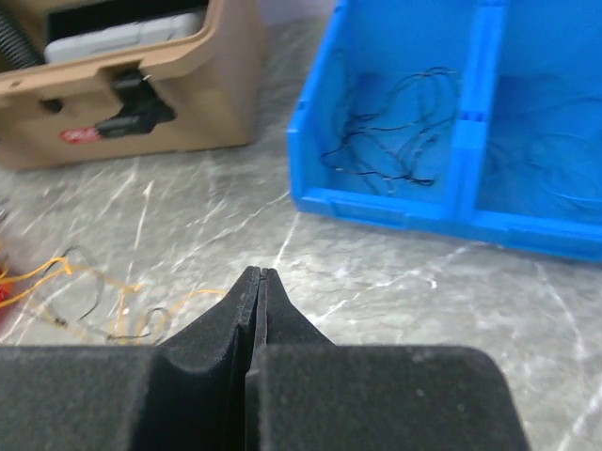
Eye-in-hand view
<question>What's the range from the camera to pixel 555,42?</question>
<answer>roughly 16.6 in</answer>
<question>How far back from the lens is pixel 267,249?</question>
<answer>roughly 17.6 in</answer>
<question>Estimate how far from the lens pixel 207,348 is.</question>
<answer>roughly 2.9 in</answer>
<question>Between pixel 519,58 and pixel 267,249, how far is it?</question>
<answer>roughly 13.4 in</answer>
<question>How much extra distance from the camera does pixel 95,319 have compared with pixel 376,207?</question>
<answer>roughly 3.0 in</answer>
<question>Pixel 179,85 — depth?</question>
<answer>roughly 15.9 in</answer>
